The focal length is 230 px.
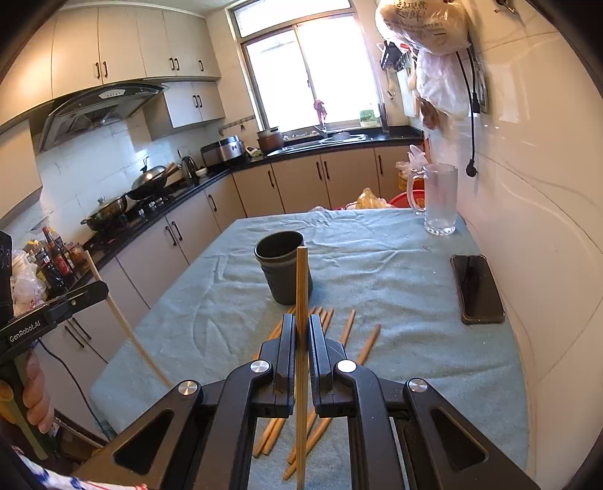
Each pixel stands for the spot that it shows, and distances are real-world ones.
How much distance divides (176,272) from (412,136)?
170.0 centimetres

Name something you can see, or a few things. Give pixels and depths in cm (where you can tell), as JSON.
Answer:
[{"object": "cloth", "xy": [396, 263], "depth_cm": 41.0}, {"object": "cup", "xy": [285, 271], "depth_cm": 34.7}, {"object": "glass mug", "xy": [439, 199]}, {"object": "black phone", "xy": [477, 288], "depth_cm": 29.1}]

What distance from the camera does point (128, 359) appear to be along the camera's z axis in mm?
334

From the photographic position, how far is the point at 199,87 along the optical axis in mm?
1497

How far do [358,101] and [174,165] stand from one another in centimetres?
156.9

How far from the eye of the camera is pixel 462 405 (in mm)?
173

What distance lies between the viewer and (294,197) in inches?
66.12

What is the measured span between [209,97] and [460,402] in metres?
2.448

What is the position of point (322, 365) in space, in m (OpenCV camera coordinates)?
(0.009, 0.040, 0.081)

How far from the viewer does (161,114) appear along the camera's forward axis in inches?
50.47

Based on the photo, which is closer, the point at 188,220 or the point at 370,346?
the point at 370,346

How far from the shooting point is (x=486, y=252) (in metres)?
0.516

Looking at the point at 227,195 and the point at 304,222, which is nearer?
the point at 304,222

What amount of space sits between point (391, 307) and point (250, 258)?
0.342m

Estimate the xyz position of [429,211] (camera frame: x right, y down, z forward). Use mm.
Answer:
(297, -110, 454)

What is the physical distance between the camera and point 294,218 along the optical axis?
2.232ft

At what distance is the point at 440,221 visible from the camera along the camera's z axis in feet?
1.445

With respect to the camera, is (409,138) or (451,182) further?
(409,138)
